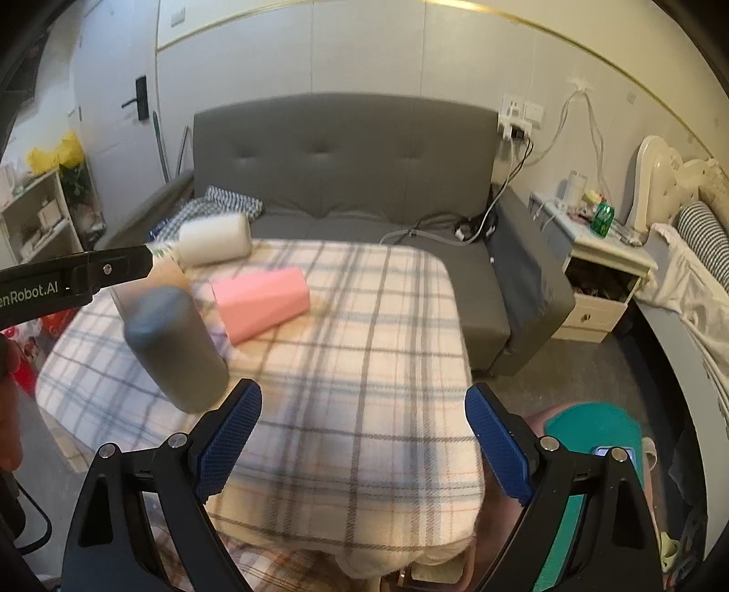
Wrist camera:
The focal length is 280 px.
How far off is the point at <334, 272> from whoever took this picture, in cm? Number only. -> 37.3
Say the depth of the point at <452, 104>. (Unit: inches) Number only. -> 27.0
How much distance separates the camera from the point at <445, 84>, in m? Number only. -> 0.708
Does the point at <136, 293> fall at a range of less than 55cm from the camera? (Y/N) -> Y.
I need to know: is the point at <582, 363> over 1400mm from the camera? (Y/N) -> N.
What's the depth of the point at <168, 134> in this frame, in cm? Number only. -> 88.0
